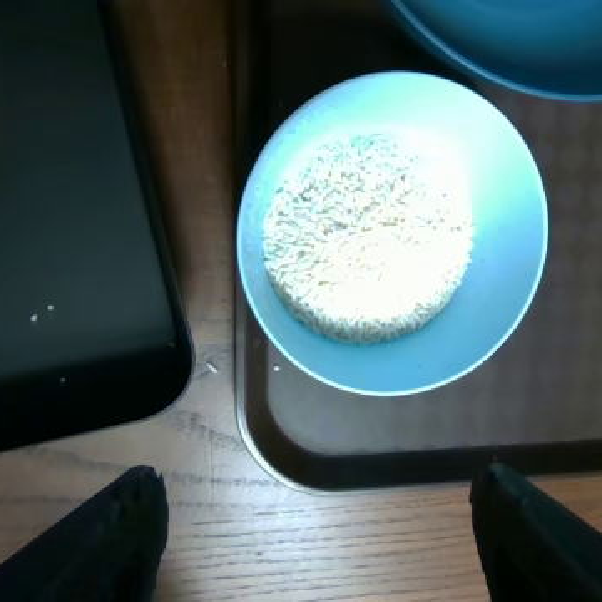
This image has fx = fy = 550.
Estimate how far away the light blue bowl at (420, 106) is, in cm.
20.8
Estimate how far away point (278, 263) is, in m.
0.23
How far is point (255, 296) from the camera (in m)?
0.20
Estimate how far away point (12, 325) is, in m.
0.23
